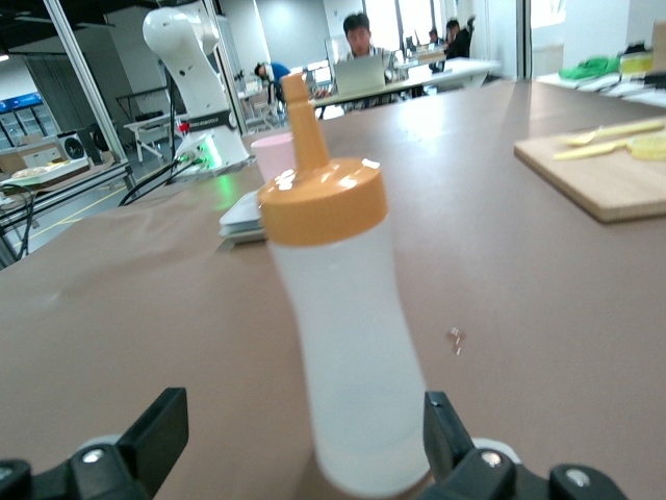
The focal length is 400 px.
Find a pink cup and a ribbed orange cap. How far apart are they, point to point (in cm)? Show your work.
Pink cup: at (274, 151), depth ≈ 53.3 cm
Ribbed orange cap: at (327, 202), depth ≈ 14.3 cm
Offset across the image ≈ 13.9 cm
Depth offset = 53.3 − 14.3 = 39.0 cm
Straight-line distance = √(offset across the image² + depth offset²) = √(13.9² + 39.0²) = 41.4 cm
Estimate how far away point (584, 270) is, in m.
0.344
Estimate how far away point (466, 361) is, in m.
0.276
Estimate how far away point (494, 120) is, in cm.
97.7
